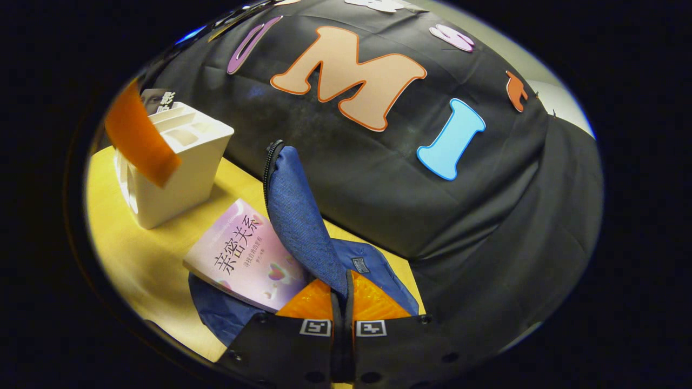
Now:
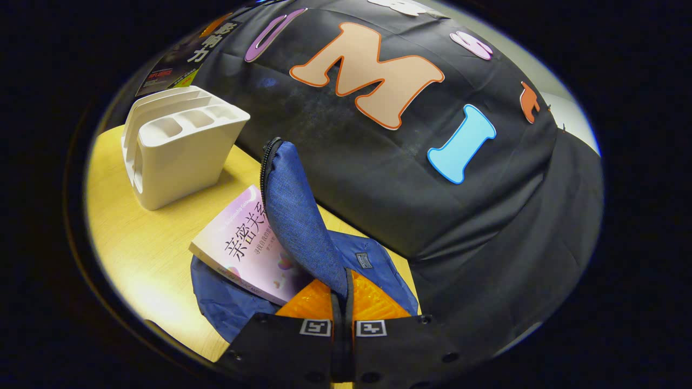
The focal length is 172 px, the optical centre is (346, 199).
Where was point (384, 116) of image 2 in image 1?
[369, 118]
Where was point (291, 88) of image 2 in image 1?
[273, 97]
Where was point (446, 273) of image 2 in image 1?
[449, 270]
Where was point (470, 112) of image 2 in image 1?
[457, 106]
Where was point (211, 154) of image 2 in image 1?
[201, 170]
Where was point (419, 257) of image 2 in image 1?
[419, 257]
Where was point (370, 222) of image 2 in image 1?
[365, 227]
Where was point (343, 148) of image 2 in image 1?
[330, 154]
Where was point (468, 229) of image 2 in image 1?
[467, 225]
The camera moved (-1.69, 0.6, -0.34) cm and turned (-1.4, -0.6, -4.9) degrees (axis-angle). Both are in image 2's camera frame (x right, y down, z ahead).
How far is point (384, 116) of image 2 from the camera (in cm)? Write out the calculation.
In image 1: (369, 118)
Lens distortion: too large to triangulate
Estimated depth ≈ 42.6 cm
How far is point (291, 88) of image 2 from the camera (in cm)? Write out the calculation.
In image 1: (273, 97)
Lens distortion: too large to triangulate
Estimated depth ≈ 39.5 cm
